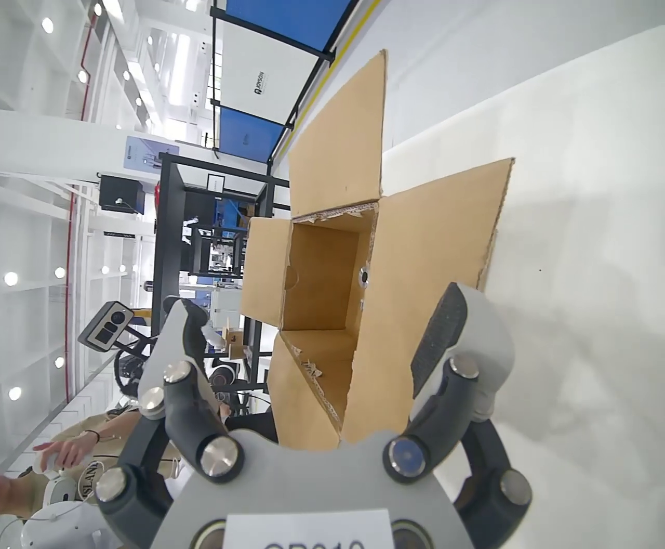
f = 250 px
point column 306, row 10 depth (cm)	197.5
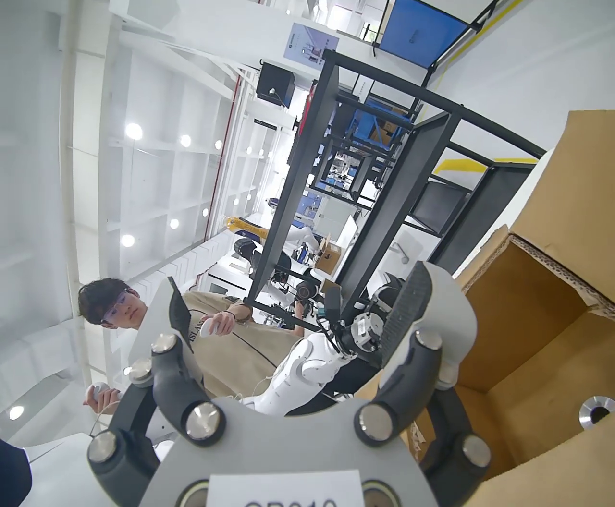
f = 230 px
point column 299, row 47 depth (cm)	289.4
